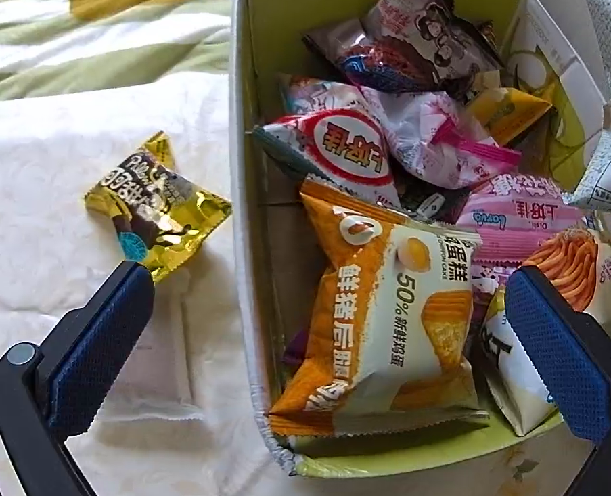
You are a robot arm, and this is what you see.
Query: Say which is nearer to the lens: the point at (65, 302) or the point at (384, 347). Answer in JSON.
Result: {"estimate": "point at (384, 347)"}
Query: What's the distance to the point at (239, 392) from the camera position (inches)? Round it. Answer in JSON.
Result: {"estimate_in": 11}
Query: Kindly provide the distance between the point at (239, 392) and the point at (65, 302). Use inches. Round it. Answer in JSON.
Result: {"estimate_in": 6}
Query: Order the point at (513, 279) and the point at (25, 153) by distance to the camera: which is closest? Answer in JSON.
Result: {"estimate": "point at (513, 279)"}
Query: i need the depth for the point at (1, 350)
Use inches. Round it. Answer in JSON.
Result: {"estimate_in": 10}
Query: Estimate the distance between the camera and the point at (442, 240). Use inches. Round it. Answer in JSON.
Result: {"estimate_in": 7}
